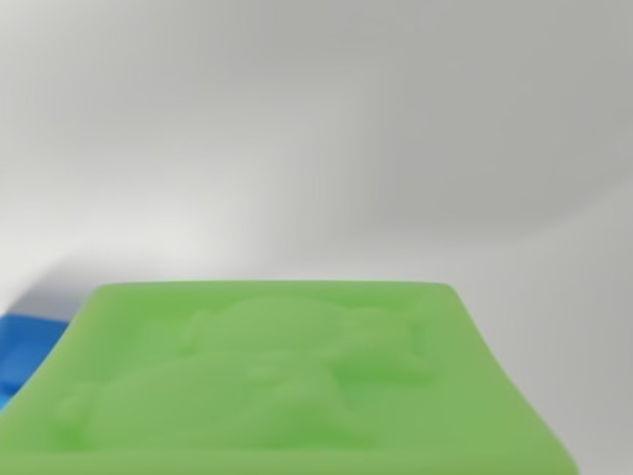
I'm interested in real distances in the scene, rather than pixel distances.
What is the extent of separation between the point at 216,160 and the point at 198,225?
0.019 meters

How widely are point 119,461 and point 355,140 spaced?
15.0 centimetres

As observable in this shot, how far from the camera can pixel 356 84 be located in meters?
0.201

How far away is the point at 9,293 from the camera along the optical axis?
211 mm

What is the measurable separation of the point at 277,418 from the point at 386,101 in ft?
0.470

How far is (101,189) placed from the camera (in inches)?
8.07

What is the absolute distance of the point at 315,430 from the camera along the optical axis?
0.232ft

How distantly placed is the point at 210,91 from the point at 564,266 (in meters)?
0.110

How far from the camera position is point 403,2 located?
19.7 centimetres

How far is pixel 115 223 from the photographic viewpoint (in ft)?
0.681

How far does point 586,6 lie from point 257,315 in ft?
0.485

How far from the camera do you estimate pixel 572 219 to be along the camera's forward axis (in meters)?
0.212

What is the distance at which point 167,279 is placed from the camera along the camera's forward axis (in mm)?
212

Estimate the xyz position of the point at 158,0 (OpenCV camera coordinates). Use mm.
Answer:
(-41, -61, 194)

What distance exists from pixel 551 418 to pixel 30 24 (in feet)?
0.607

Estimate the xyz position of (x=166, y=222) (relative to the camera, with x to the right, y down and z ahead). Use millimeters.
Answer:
(-42, -4, 208)

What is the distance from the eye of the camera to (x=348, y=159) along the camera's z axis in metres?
0.206

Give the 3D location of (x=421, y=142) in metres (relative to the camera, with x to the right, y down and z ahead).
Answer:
(0.028, -0.026, 0.205)
